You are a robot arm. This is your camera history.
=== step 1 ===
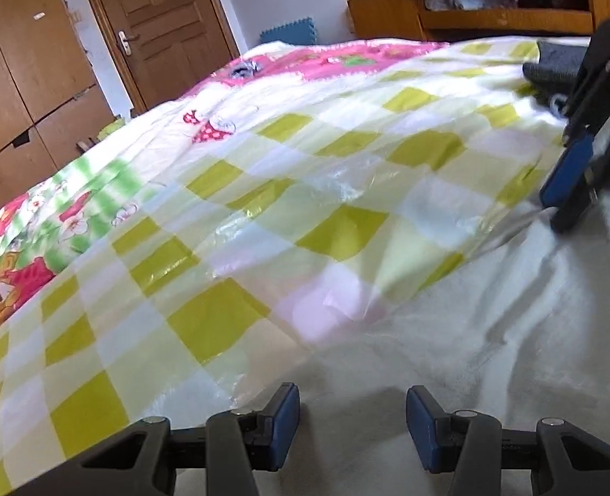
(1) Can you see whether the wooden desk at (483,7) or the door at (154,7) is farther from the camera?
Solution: door
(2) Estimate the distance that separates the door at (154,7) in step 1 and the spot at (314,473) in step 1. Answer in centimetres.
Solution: 304.7
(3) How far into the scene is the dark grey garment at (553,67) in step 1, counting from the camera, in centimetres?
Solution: 36.0
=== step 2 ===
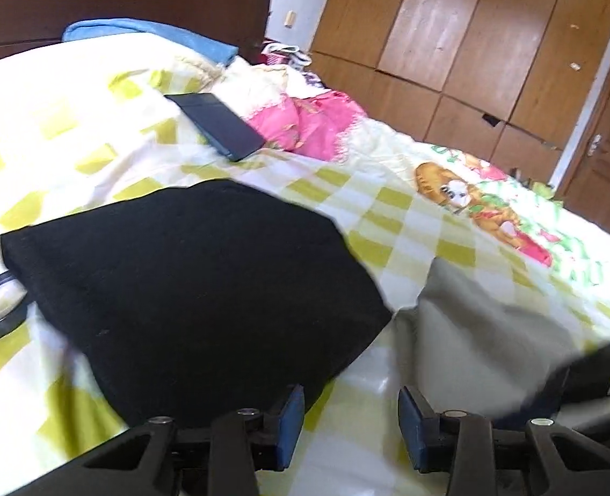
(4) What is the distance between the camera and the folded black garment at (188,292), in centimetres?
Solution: 24.1
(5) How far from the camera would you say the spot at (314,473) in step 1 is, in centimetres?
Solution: 13.5
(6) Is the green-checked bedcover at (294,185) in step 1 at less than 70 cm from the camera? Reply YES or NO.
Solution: YES.
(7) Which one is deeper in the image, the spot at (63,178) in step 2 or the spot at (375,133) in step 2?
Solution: spot at (375,133) in step 2
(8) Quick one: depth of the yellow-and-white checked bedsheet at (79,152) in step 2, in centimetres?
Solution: 40.0
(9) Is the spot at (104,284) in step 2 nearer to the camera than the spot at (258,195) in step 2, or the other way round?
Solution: spot at (104,284) in step 2
